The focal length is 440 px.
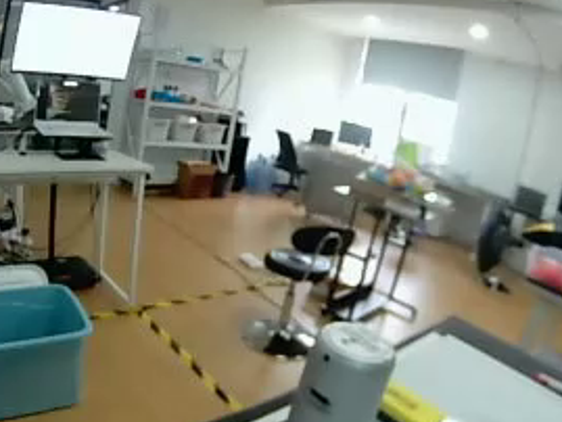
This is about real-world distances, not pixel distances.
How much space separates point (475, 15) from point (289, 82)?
2614 mm

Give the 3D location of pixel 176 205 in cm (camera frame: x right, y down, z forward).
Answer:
(-101.0, -6.0, 422.6)

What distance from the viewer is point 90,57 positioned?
1971 millimetres

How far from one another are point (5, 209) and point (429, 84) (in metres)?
4.571

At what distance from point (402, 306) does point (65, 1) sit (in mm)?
5200

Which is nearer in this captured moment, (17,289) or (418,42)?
(17,289)

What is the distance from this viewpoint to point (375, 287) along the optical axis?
3009mm

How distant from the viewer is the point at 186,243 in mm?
3277

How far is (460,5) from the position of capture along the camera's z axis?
3686mm

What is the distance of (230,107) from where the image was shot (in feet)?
17.276

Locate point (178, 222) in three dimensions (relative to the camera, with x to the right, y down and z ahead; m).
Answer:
(-0.873, 0.091, 3.725)

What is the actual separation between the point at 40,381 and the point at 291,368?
1118mm

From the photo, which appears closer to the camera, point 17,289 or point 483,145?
point 17,289

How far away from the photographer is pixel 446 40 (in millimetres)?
4709

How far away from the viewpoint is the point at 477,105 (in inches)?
179.92

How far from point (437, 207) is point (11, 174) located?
217.6 centimetres

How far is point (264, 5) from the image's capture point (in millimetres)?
5206

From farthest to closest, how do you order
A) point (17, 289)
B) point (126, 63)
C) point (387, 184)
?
point (387, 184) > point (126, 63) > point (17, 289)

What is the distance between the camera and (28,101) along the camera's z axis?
255.8 cm

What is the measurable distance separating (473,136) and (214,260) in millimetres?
3291

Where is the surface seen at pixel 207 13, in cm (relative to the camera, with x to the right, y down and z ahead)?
(-81.7, -236.7, 484.4)

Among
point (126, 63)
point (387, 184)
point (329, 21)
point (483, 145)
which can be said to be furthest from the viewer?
point (329, 21)

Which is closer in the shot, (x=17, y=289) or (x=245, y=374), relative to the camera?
(x=17, y=289)
